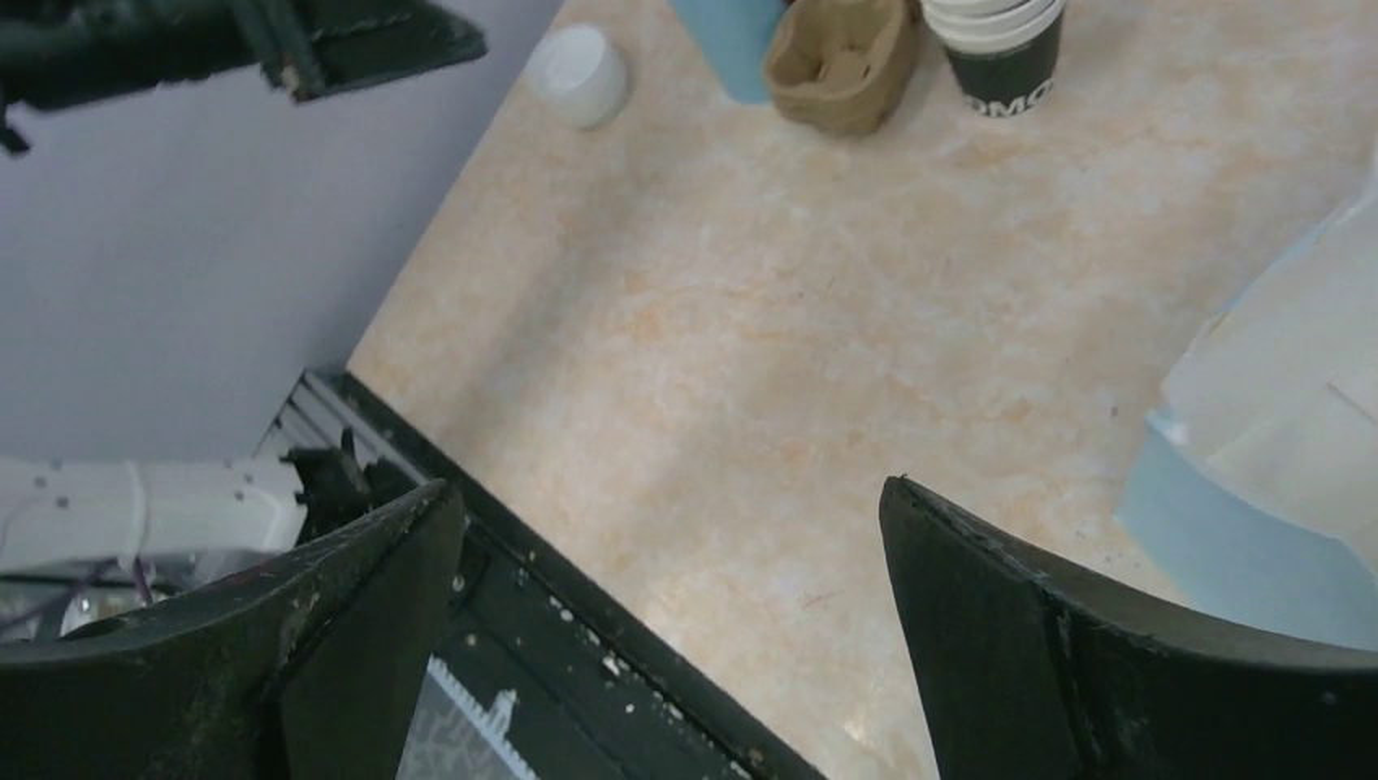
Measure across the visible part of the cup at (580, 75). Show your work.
True size ~ 8.7 cm
Opposite edges: (546, 103), (613, 49)
Apparent size = sqrt((613 - 546)**2 + (103 - 49)**2) = 86 px
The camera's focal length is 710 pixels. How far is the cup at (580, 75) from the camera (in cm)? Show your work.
Distance from the camera = focal length * true size / apparent size = 710 * 8.7 / 86 = 71.8 cm
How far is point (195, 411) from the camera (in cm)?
78.7
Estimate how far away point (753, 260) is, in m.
0.61
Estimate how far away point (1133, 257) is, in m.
0.47
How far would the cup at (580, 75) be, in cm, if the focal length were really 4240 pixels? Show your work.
Distance from the camera = focal length * true size / apparent size = 4240 * 8.7 / 86 = 428.9 cm
